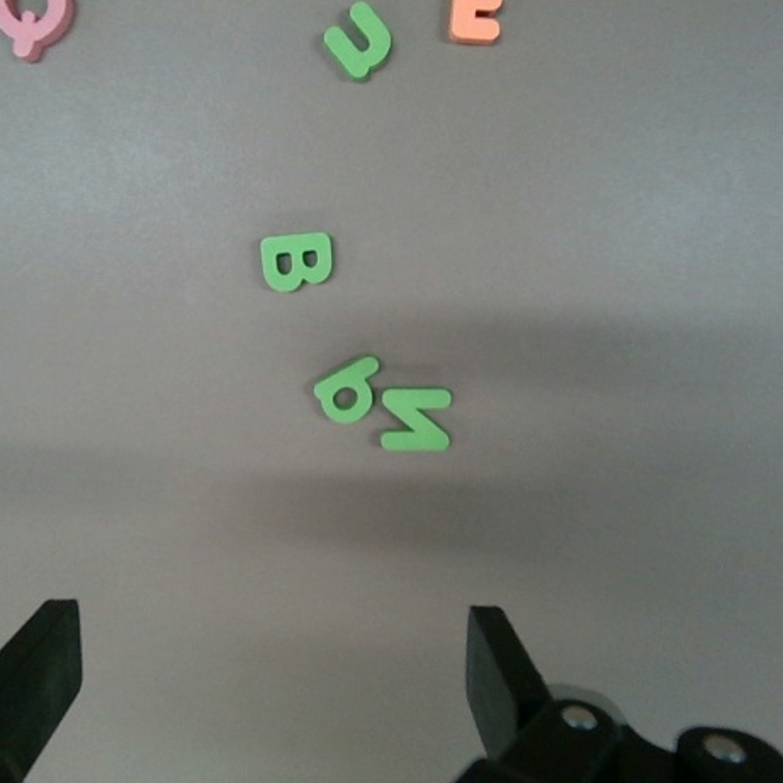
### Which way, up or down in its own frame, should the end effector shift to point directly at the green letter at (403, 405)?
It's up in the gripper's frame.

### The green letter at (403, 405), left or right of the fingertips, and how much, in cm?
Just about 5.1 cm right.

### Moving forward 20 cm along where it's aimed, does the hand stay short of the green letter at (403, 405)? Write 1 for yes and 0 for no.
0

